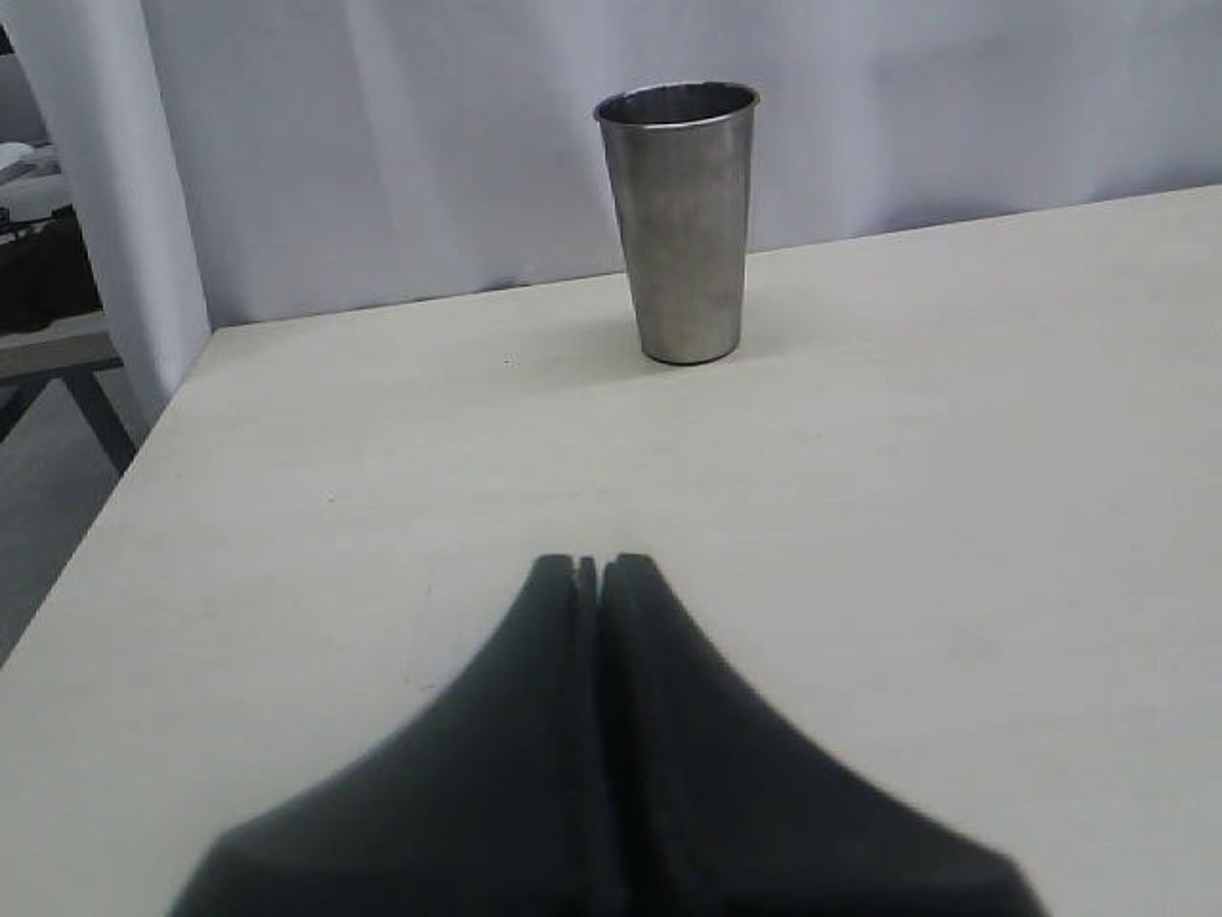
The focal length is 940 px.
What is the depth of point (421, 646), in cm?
38.3
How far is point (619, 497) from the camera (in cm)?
45.1
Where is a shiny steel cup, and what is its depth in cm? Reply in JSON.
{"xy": [682, 218], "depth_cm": 50.0}
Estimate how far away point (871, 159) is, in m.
0.662
